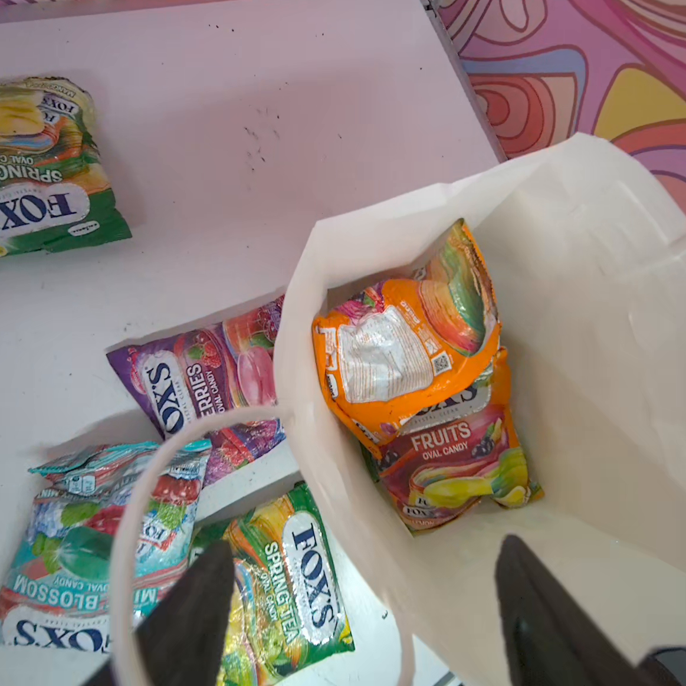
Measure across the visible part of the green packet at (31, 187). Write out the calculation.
True span ≈ 14.0 cm
Edge pixels: (19, 78), (39, 249)
Apparent span = sqrt((39 - 19)^2 + (249 - 78)^2) = 172 px
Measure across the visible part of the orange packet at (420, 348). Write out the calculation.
True span ≈ 7.9 cm
Edge pixels: (376, 284), (453, 395)
Apparent span = sqrt((453 - 376)^2 + (395 - 284)^2) = 135 px
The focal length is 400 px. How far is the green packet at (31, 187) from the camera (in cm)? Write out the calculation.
Distance = focal length * true span / apparent span = 400 * 14.0 / 172 = 32.6 cm
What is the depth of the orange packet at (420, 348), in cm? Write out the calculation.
Distance = focal length * true span / apparent span = 400 * 7.9 / 135 = 23.4 cm
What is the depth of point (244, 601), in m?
0.315
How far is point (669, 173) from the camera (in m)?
0.425
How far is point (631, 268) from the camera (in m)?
0.186
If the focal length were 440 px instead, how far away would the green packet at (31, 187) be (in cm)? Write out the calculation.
Distance = focal length * true span / apparent span = 440 * 14.0 / 172 = 35.8 cm
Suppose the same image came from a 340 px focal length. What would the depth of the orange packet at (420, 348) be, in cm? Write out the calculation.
Distance = focal length * true span / apparent span = 340 * 7.9 / 135 = 19.9 cm
